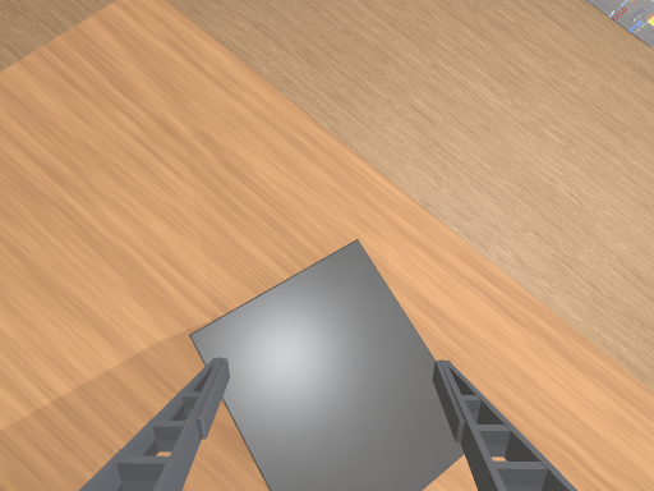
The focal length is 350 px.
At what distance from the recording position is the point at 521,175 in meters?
1.11

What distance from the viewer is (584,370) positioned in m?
0.29

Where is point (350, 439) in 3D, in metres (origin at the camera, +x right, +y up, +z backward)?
(0.011, -0.093, -0.169)

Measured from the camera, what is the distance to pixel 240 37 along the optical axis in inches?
43.17

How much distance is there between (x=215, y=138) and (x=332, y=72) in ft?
3.09

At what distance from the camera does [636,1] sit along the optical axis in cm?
130.6

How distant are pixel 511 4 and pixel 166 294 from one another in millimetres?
1648

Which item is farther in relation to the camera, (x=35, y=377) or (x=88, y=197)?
(x=88, y=197)

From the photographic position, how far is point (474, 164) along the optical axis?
1.09 metres

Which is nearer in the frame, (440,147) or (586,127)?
(440,147)

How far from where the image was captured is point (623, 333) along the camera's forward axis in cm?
100.6

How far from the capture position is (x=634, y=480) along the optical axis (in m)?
0.27

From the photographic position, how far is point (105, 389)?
235 millimetres

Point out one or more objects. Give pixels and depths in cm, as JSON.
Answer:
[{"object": "box", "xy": [332, 382], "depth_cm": 17.5}]

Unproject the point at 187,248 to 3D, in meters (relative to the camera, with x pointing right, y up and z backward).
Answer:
(-0.108, -0.002, -0.269)

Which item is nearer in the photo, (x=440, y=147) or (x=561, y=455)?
(x=561, y=455)

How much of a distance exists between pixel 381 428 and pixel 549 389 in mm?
189

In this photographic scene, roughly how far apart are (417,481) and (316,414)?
0.06 m
